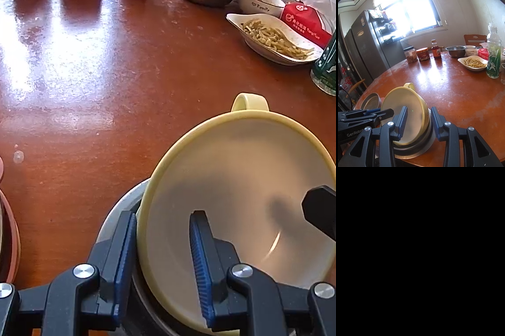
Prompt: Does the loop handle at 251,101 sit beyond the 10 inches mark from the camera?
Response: no

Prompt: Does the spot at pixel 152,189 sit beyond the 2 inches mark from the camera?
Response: yes

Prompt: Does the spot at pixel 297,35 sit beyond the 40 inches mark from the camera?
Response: no

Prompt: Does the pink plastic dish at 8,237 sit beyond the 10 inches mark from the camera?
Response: no

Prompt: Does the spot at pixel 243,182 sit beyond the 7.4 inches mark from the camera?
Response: no

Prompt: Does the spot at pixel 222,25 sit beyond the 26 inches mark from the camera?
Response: no

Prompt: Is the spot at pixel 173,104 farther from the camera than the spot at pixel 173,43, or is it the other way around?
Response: The spot at pixel 173,43 is deeper.

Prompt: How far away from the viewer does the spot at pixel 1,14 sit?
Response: It's 14.6 inches away.

